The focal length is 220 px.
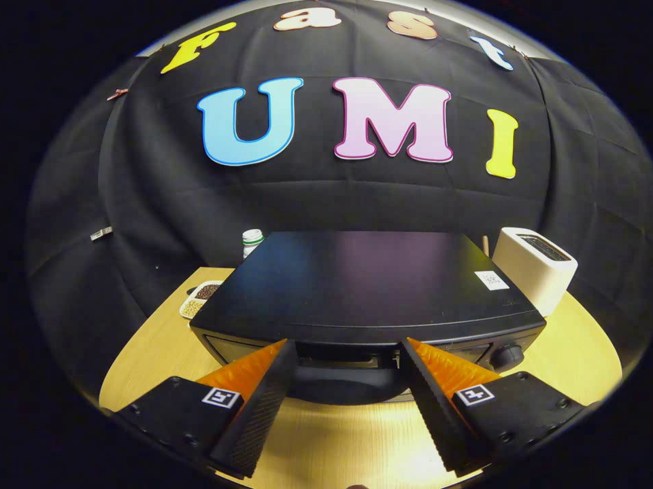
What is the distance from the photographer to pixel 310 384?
121 mm

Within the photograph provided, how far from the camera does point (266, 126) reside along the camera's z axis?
52.8cm

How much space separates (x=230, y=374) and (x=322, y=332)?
7.5 cm

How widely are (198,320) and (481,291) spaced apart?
0.257m

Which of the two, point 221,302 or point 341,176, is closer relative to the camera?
point 221,302

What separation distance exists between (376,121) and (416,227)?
385 mm

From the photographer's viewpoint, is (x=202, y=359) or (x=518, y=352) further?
(x=202, y=359)

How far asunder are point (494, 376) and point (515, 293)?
0.451 feet

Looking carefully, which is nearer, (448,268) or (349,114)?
(448,268)

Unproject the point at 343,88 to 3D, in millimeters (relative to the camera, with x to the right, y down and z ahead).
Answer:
(29, -503, 474)

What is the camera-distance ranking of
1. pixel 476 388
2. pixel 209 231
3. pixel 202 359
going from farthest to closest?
pixel 209 231 > pixel 202 359 > pixel 476 388

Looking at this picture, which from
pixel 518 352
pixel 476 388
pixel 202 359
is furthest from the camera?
pixel 202 359

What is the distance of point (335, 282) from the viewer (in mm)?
203

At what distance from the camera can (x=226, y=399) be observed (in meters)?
0.062

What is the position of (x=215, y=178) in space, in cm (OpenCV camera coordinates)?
(-33.8, -22.6, 58.6)

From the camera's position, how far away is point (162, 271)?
2.086ft

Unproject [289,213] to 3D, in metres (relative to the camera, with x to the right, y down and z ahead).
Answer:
(-0.108, -0.103, 0.635)

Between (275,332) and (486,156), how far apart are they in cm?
79.4

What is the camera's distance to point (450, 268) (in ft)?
0.680

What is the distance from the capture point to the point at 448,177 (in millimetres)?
577

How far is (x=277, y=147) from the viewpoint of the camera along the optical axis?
556mm

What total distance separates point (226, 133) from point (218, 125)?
0.153ft

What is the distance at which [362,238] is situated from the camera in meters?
0.287
